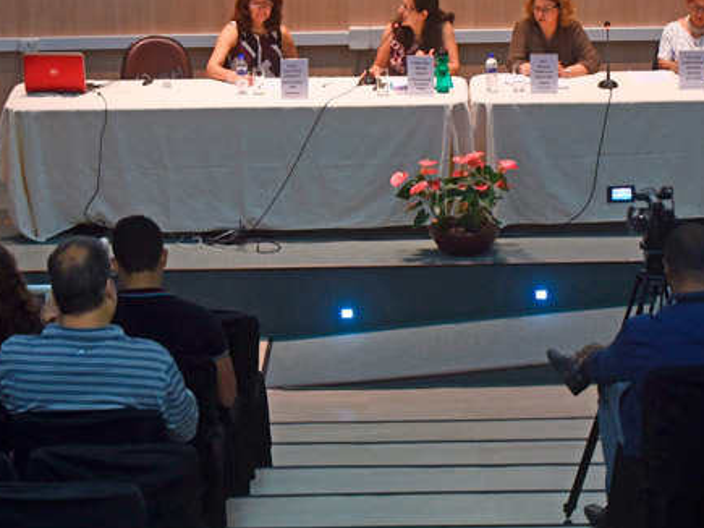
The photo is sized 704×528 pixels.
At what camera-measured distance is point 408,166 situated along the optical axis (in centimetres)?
811

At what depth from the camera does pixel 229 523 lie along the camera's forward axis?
4.94 m

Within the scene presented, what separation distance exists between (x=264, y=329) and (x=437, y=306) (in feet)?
2.35

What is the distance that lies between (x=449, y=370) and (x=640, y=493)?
247 cm

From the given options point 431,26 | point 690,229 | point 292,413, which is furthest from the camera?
point 431,26

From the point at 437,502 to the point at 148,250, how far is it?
1.05 m

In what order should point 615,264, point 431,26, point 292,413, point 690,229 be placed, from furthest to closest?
point 431,26
point 615,264
point 292,413
point 690,229

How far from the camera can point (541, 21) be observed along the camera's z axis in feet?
29.2

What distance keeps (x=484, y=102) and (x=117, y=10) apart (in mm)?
2830

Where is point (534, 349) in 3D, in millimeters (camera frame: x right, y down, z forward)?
(705, 328, 7022)

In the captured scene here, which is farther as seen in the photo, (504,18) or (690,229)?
(504,18)

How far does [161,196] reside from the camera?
8.17 metres

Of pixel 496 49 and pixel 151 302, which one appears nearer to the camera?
pixel 151 302

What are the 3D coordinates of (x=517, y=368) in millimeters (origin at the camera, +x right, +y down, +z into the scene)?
(621, 393, 6857)

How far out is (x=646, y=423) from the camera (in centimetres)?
429

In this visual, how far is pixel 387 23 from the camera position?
9.96 m

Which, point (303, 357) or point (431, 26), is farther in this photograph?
point (431, 26)

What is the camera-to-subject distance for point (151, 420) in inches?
154

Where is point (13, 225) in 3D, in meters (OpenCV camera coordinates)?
(-1.57, -0.18, 8.55)

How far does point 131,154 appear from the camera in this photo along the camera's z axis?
26.6 ft

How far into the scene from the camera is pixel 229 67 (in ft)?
31.4

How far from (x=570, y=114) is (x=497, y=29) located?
78.3 inches

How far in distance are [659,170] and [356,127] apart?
1358 millimetres
